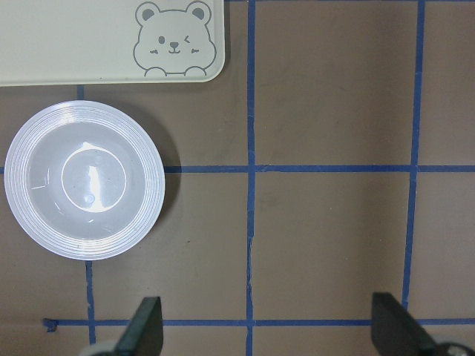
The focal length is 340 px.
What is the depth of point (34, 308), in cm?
52.4
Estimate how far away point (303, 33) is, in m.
0.477
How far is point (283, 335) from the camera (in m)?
0.530
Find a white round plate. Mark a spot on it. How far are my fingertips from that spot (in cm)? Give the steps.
Where the fingertips would meet: pixel (265, 304), depth: about 16.0 cm
White round plate: pixel (84, 174), depth: about 49.5 cm
Forward = object depth - fingertip depth = 49.5 - 16.0 = 33.5 cm
Right of the fingertips: about -23.7 cm
Down from the fingertips: about -6.2 cm
Distance = sqrt(forward^2 + right^2 + down^2) = sqrt(33.5^2 + (-23.7)^2 + (-6.2)^2) = 41.5 cm
